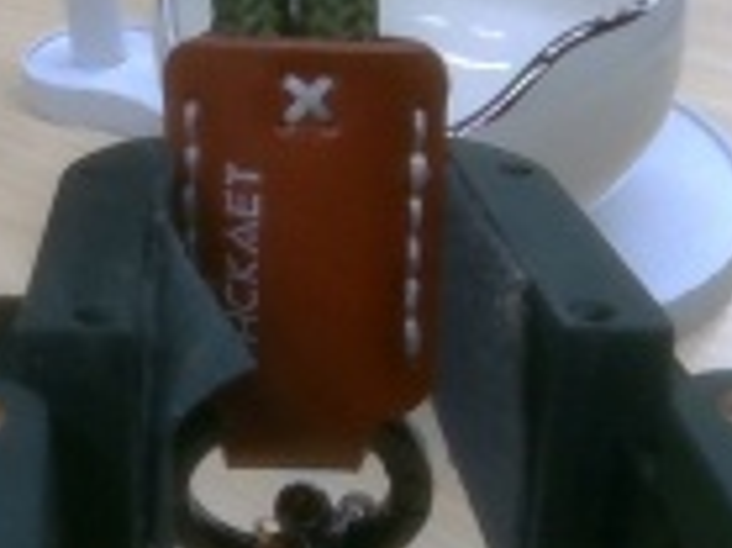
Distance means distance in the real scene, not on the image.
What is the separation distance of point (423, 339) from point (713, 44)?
395 millimetres

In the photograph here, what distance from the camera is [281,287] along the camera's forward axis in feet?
0.30

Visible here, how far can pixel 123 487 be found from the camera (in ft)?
0.24

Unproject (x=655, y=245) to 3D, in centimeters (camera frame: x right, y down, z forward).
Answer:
(7.6, -0.9, 32.2)

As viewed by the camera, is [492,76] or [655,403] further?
[492,76]

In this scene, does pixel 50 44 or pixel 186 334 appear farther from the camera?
pixel 50 44

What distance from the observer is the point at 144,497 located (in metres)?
0.08

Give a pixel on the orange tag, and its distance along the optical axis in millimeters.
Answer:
(308, 250), 91 millimeters

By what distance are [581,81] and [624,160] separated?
0.04 meters

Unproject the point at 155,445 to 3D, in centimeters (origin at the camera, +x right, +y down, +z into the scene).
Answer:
(-1.5, 1.2, 7.9)

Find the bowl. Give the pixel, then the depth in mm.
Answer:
(476, 2), 342 mm

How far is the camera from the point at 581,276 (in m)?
0.08

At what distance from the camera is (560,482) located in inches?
3.18

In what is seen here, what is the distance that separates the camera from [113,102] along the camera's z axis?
38.7 centimetres

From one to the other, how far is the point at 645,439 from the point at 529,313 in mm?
11

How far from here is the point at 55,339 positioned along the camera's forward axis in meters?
0.07

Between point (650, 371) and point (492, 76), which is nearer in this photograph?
point (650, 371)

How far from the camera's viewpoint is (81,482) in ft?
0.24

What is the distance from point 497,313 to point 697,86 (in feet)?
1.20
